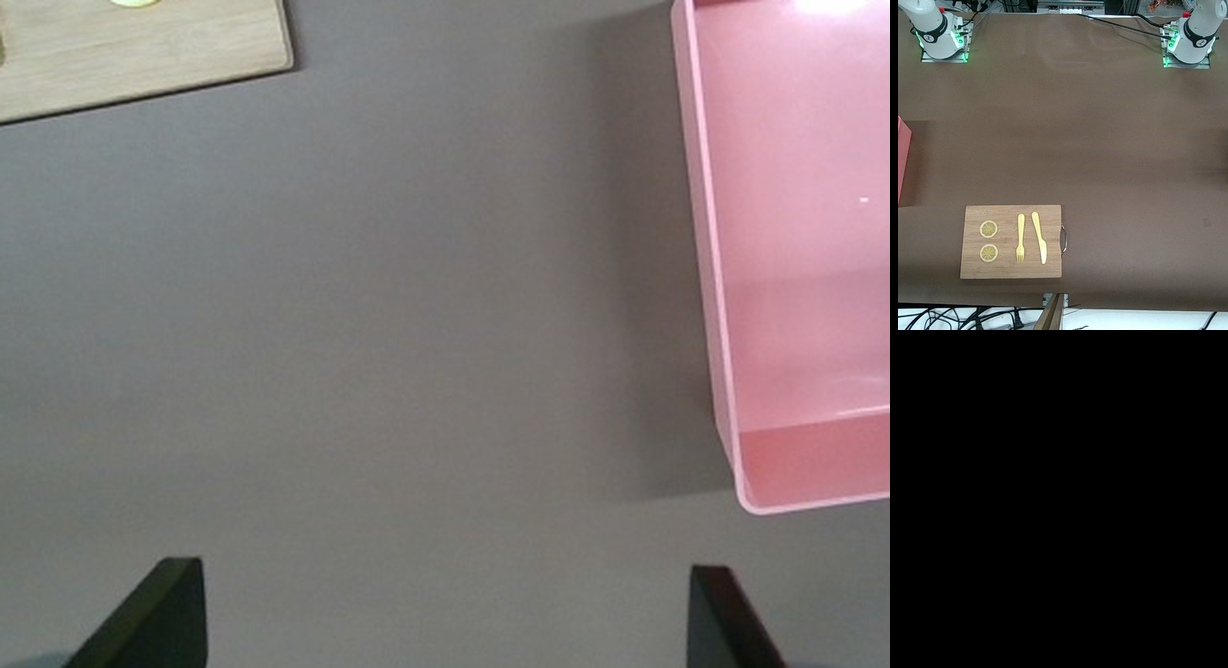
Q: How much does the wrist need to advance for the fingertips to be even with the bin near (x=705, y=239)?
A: 33.4cm
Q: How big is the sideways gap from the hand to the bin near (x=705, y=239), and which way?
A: right by 13.2cm
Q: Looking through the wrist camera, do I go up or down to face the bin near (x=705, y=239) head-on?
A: up
